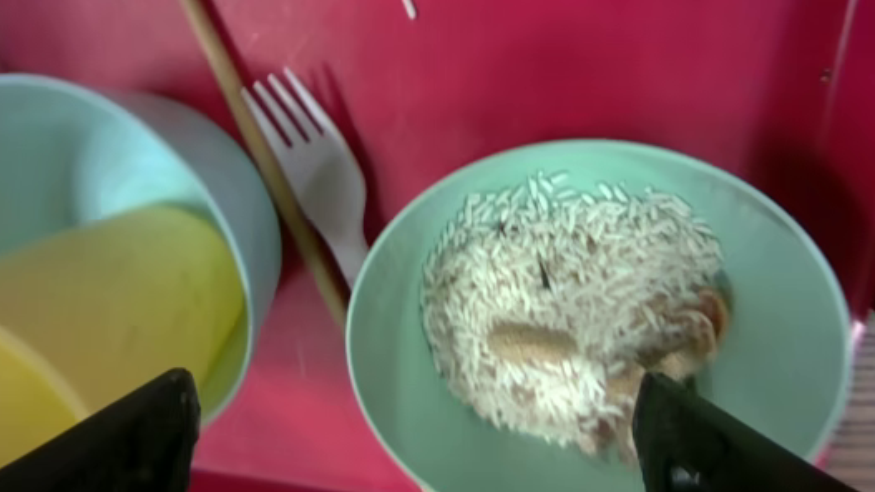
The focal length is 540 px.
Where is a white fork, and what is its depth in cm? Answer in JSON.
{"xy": [324, 186], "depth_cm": 17.8}
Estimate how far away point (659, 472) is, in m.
0.085
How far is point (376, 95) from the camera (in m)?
0.170
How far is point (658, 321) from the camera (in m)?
0.163
